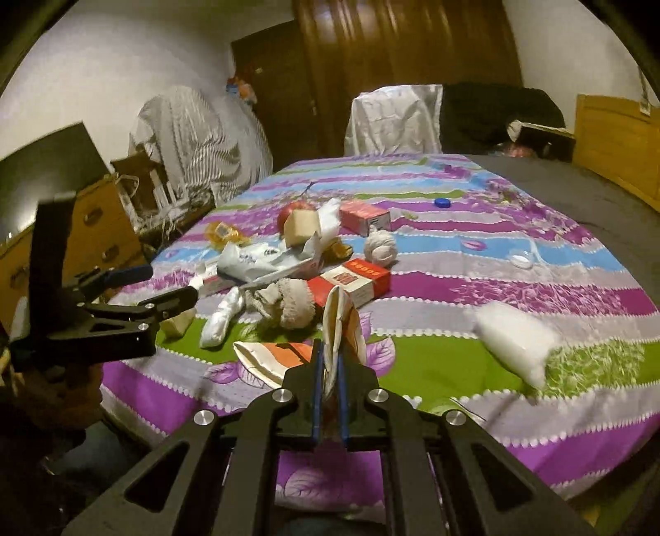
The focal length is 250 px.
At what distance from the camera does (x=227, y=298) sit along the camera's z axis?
27.1 cm

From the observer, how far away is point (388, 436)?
0.062 meters

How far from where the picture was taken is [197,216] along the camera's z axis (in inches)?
48.73

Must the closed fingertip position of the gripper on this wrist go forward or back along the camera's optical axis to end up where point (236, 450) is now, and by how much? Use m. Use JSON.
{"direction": "back", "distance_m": 0.078}

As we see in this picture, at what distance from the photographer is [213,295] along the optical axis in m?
0.323

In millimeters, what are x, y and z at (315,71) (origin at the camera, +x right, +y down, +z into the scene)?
(-123, -1800, 1614)

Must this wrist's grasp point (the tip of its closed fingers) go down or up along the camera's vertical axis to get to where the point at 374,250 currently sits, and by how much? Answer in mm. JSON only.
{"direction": "up", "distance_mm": 75}

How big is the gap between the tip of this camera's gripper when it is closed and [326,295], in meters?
0.119

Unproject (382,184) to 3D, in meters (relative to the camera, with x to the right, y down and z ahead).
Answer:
(0.156, -0.289, 0.704)

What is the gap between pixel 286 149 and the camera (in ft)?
8.124

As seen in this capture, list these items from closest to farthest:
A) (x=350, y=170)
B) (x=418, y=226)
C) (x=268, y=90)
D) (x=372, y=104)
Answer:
(x=418, y=226) < (x=350, y=170) < (x=372, y=104) < (x=268, y=90)

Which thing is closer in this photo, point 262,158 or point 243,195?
point 243,195

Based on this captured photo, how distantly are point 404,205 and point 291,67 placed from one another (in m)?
2.618

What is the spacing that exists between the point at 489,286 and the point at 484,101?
70.12 inches

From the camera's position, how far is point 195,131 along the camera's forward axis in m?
1.245

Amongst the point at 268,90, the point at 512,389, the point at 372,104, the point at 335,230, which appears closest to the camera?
the point at 512,389

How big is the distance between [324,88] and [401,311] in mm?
2223

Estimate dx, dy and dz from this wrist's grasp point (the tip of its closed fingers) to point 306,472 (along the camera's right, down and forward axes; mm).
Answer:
(-16, 87, 1)

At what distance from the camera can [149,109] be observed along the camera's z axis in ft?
3.538

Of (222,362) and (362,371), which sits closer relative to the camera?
(362,371)

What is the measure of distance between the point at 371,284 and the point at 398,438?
20.5 cm

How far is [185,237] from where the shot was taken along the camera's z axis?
0.575 m

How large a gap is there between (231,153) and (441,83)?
1.778 m

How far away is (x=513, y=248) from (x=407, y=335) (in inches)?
10.30

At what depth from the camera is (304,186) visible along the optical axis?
2.585 ft

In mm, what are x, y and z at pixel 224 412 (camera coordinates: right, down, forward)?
(-84, 104, 170)

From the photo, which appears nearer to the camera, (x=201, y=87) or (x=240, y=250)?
(x=240, y=250)
